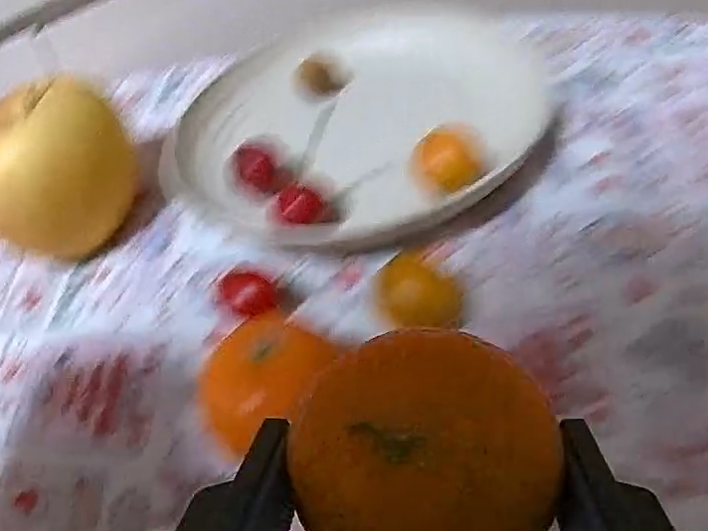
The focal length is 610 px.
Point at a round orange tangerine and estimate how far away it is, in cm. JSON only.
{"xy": [426, 461], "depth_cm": 9.3}
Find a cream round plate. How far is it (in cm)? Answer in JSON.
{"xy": [426, 79], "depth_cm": 32.6}
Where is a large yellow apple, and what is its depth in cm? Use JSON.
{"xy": [52, 164], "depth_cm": 22.9}
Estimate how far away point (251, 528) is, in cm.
8.3
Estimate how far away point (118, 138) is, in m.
0.258
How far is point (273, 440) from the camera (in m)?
0.108
